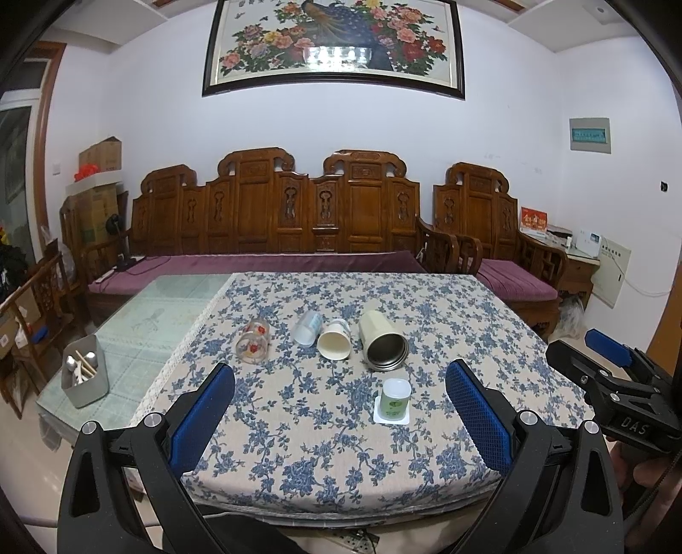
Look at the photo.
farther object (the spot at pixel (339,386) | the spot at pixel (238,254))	spot at pixel (238,254)
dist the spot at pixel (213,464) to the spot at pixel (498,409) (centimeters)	40.5
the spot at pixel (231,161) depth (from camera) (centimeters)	147.4
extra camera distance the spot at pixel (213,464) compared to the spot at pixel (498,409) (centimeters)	22.7
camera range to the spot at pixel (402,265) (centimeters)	142.6
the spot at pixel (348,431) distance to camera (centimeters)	38.5
